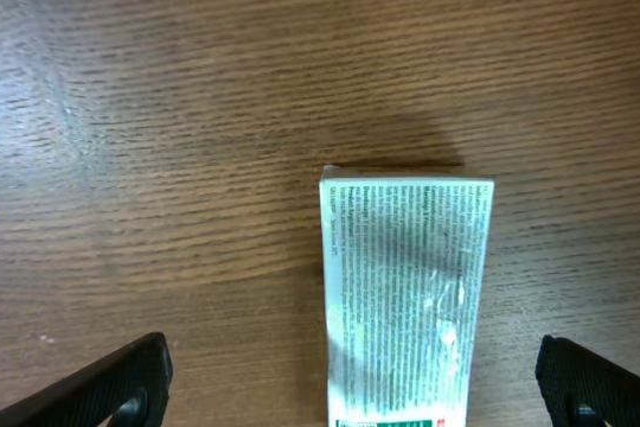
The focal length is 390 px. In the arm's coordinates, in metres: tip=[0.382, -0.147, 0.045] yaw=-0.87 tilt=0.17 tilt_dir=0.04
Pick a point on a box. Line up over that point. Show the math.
Box: at (402, 295)
Spot straight below the gripper: (355, 301)
Gap right in the picture: about 0.014 m
Gap up in the picture: about 0.001 m
Picture right, in the arm's axes = (cos(yaw), sin(yaw)) = (cos(-0.87), sin(-0.87)) = (0.645, -0.764)
Picture up, in the arm's axes = (-sin(yaw), cos(yaw)) = (0.764, 0.645)
Move = gap right * picture right + gap up * picture up = 0.014 * (0.645, -0.764) + 0.001 * (0.764, 0.645) = (0.010, -0.010) m
New position = tip + move = (0.382, -0.147) + (0.010, -0.010) = (0.392, -0.157) m
Length of the move = sqrt(0.010^2 + (-0.010)^2) = 0.014 m
Lined up already (within 0.02 m)? 0.014 < 0.02, so yes
